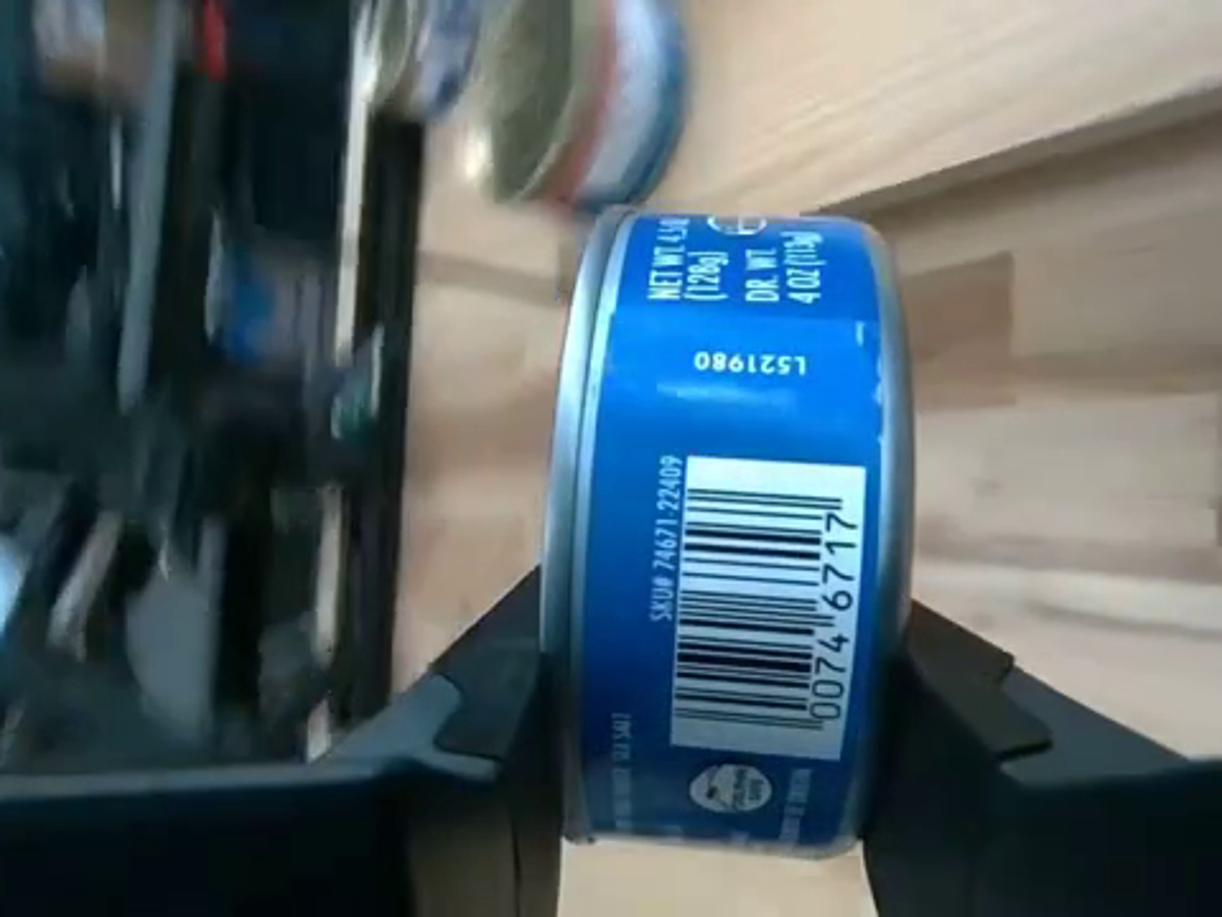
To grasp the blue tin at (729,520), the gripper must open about 3.4 cm.
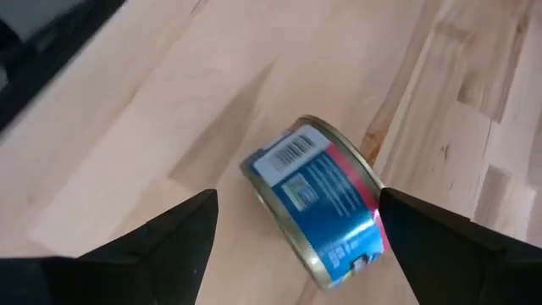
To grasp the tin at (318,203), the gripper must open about 4.5 cm.
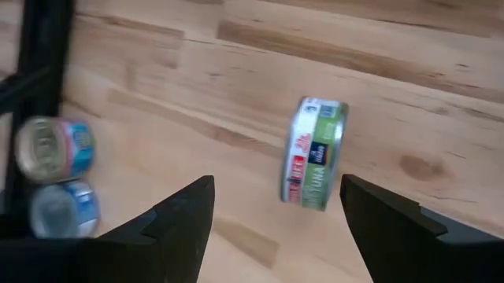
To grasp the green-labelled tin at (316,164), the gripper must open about 3.4 cm.
